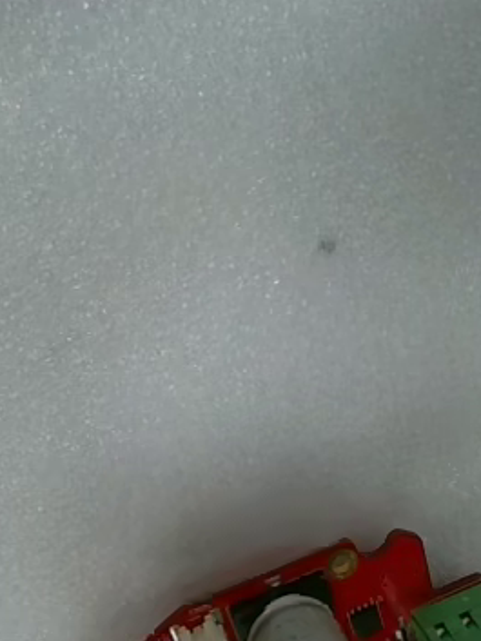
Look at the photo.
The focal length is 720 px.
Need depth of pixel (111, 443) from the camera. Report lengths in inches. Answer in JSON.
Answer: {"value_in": 4.6}
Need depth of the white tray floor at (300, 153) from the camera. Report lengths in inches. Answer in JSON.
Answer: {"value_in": 4.2}
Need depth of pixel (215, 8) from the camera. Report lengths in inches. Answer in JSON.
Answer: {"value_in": 4.0}
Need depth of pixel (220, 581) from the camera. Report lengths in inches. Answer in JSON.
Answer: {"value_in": 5.0}
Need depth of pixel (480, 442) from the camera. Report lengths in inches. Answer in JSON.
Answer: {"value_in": 4.9}
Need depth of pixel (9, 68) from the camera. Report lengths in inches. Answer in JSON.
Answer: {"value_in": 4.0}
